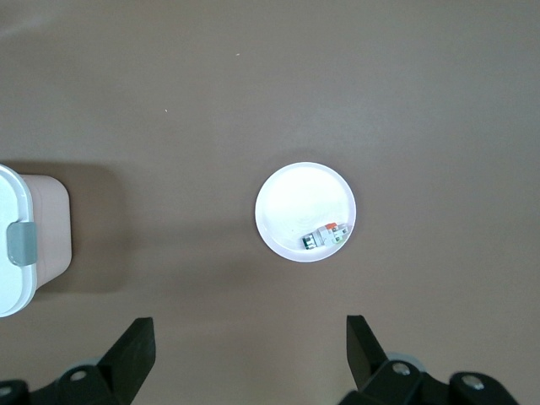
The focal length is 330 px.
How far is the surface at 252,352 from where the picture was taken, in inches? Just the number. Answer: 25.6
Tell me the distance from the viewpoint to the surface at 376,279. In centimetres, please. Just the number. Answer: 62.5
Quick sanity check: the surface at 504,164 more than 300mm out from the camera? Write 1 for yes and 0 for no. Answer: 1
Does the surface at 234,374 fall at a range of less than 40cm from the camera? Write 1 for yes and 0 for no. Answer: 0
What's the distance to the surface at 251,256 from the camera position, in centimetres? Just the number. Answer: 63.0
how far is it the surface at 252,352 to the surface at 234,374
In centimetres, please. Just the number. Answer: 6.1
